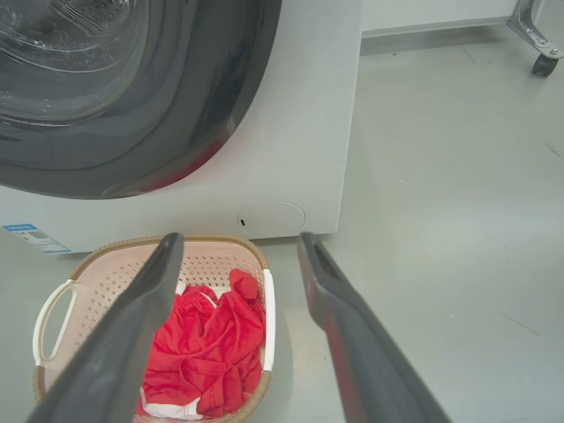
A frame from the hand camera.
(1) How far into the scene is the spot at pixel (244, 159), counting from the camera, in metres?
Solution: 0.373
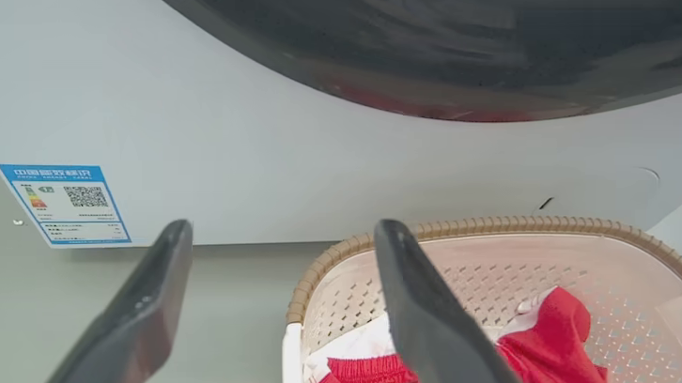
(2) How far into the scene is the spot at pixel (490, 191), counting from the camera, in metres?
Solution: 0.393
